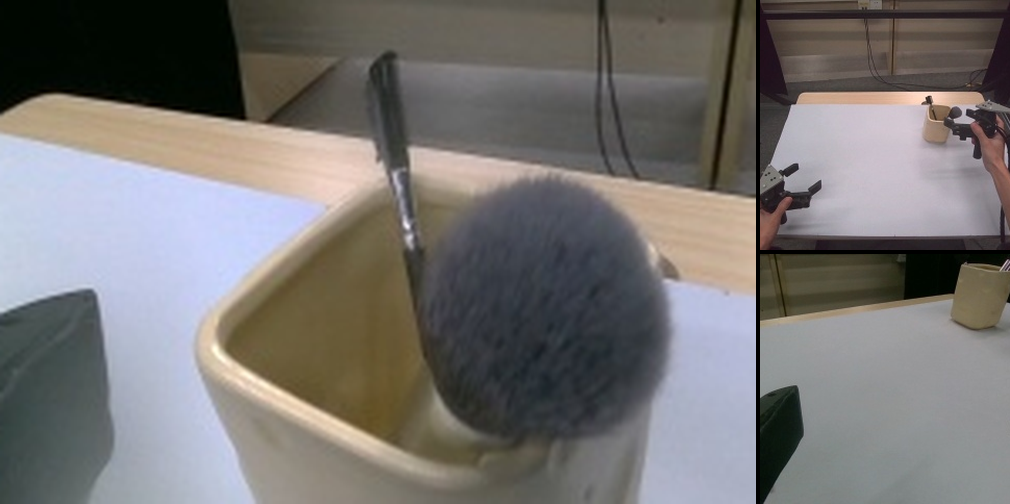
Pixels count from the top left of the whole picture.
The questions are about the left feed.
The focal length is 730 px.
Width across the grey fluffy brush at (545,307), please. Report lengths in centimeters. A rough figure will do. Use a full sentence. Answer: The breadth of the grey fluffy brush at (545,307) is about 3 centimeters.
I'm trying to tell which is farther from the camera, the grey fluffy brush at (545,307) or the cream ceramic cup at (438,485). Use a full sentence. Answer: Between the cream ceramic cup at (438,485) and the grey fluffy brush at (545,307), the one that lies farther from the camera is the cream ceramic cup.
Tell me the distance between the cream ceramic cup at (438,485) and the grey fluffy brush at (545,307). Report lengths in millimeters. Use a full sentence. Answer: distance from the cream ceramic cup at (438,485) to the grey fluffy brush at (545,307) is roughly 47 millimeters
